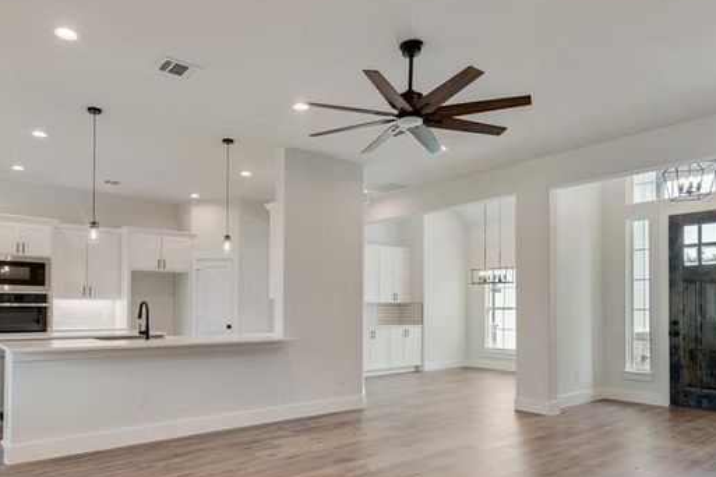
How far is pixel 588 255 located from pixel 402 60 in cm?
463

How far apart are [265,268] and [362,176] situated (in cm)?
295

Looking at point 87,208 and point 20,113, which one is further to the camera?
point 87,208

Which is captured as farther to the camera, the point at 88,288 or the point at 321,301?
the point at 88,288

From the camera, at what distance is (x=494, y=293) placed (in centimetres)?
1080

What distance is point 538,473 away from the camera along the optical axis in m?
3.76

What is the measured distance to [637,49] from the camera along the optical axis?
376cm

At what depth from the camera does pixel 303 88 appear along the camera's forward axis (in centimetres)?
418

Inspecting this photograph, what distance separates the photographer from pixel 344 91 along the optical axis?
4.24m

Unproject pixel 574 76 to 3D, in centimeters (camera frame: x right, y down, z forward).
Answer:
(155, -114, 414)

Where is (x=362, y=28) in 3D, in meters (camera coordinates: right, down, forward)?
(0.00, -1.23, 3.34)

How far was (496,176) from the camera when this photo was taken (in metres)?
6.71

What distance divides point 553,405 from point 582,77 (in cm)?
359

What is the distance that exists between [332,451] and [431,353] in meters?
6.33

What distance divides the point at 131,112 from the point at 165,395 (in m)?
2.56

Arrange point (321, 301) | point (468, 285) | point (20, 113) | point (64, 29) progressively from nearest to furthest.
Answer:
point (64, 29)
point (20, 113)
point (321, 301)
point (468, 285)

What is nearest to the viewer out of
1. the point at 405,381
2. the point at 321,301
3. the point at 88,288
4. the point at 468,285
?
the point at 321,301

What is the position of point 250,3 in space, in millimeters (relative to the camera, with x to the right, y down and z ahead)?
(-616, -1282, 3055)

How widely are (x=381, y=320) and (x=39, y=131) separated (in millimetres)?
7118

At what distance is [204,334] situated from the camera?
7694 millimetres

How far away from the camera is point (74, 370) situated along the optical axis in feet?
13.3

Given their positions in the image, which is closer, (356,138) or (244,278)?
(356,138)

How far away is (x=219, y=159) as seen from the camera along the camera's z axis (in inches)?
241
